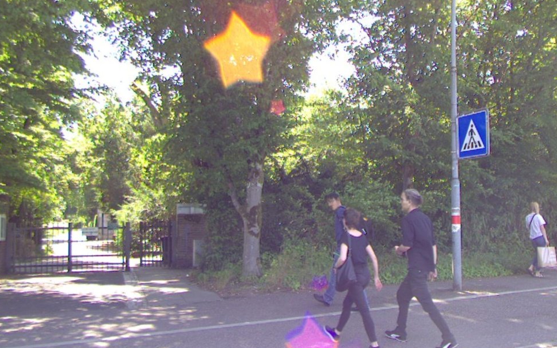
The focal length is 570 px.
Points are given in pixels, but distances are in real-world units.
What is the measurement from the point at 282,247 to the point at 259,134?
2.42 metres

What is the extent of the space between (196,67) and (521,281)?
25.2 ft

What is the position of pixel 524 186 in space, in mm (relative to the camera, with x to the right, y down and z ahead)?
(6769, 321, 15350)

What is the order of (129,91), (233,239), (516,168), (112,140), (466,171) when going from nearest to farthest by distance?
(233,239)
(466,171)
(516,168)
(112,140)
(129,91)

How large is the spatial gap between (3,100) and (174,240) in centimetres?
770

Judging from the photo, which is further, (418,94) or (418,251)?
(418,94)

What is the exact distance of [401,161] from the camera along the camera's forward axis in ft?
44.4

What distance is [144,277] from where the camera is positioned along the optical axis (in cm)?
1216

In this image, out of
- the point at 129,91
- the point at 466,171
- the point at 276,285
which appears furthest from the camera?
the point at 129,91

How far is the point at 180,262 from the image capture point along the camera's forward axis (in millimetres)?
16472

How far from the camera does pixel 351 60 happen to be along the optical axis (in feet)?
30.0

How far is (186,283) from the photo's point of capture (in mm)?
10913

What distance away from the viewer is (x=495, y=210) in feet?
49.0

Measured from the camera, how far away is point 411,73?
44.6ft

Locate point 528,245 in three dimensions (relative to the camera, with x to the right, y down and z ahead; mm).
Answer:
(5584, 1540, 12423)

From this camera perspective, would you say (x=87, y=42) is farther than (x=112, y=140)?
No

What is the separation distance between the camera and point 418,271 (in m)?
6.64

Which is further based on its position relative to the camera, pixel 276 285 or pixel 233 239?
pixel 233 239

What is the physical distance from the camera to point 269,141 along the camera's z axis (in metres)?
11.3

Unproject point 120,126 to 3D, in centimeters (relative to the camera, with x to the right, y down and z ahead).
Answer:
(-1049, -304, 3824)

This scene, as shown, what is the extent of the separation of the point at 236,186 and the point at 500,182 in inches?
293

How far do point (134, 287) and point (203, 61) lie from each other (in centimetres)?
455

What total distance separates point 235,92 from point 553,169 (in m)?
9.50
